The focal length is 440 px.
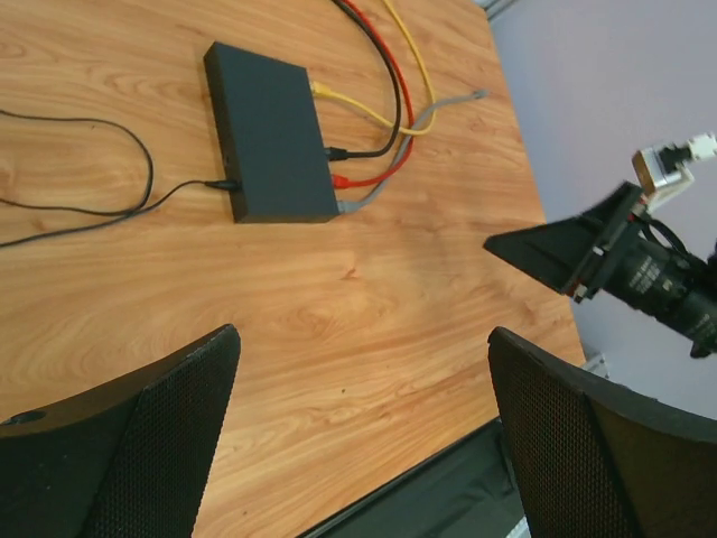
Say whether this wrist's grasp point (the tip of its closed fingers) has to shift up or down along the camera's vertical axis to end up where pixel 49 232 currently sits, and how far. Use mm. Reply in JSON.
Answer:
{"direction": "up", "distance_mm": 46}

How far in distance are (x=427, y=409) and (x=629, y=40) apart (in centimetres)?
70.3

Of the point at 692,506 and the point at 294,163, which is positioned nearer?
the point at 692,506

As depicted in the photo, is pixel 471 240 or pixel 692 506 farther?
pixel 471 240

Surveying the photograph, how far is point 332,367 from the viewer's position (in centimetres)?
40.4

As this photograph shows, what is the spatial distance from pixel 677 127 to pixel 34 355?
87.2 centimetres

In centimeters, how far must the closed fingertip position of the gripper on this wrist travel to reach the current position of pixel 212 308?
22.6

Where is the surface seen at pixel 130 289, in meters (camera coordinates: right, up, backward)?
(-0.165, -0.012, -0.304)

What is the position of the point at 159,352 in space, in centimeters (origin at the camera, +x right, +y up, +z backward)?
(-14.6, -5.7, -30.7)

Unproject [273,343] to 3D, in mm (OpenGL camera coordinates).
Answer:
(-78, -60, -370)

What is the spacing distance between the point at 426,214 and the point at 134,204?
13.60 inches

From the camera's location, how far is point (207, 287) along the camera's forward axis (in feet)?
1.125

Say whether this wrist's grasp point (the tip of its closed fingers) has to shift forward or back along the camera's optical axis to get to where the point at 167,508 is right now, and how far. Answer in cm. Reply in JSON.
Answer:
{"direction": "back", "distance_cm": 5.3}

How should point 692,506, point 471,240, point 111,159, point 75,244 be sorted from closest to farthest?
point 692,506 → point 75,244 → point 111,159 → point 471,240

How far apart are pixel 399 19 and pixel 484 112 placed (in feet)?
0.710

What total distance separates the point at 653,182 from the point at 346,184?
0.914 feet

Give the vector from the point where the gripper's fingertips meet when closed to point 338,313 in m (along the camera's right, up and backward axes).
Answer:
(-0.025, -0.019, -0.276)

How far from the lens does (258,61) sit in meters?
0.398

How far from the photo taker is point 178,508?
10.2 centimetres

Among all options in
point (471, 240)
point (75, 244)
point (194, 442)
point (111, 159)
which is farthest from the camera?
point (471, 240)

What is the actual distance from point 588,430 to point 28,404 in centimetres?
29.8

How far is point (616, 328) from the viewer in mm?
803

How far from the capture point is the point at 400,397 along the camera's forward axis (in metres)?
0.453

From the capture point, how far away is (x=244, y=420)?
1.104 feet

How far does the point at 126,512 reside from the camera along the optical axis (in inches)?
3.14

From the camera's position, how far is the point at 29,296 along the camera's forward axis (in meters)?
0.265
